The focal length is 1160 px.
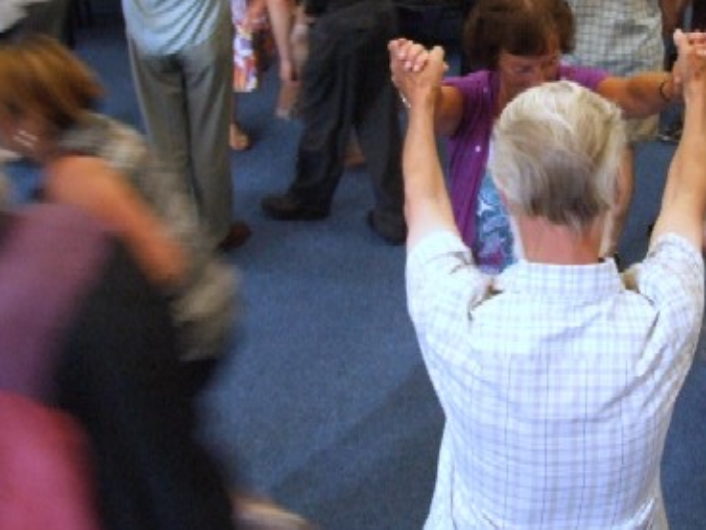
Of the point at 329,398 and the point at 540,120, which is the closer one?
the point at 540,120

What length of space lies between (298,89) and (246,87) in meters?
1.29

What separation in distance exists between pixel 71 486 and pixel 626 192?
833 mm

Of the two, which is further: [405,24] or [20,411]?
[405,24]

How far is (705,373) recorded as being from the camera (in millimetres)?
3376

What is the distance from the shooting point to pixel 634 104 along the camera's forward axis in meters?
2.28

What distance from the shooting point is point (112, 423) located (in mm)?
1410

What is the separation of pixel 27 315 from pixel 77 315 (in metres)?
0.05

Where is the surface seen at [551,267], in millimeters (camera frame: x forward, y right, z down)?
(1303, 225, 4)

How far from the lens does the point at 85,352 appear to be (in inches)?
53.9

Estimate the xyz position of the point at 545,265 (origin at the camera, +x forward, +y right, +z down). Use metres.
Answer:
(1.31, 0.22, 0.00)

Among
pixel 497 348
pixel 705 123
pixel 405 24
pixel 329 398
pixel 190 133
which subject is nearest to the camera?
pixel 497 348

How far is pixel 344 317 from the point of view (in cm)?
376

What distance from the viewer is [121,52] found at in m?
6.77

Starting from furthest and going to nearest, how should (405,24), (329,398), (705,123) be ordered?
(405,24) > (329,398) > (705,123)

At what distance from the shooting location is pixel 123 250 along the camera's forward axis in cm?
146

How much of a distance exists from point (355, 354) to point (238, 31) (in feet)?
6.78

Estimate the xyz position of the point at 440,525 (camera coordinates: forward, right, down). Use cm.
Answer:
(154, 12, 34)

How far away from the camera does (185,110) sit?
3966 mm

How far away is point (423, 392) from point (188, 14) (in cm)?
141

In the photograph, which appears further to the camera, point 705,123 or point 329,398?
point 329,398

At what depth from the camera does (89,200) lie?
6.34 ft

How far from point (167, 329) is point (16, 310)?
182mm
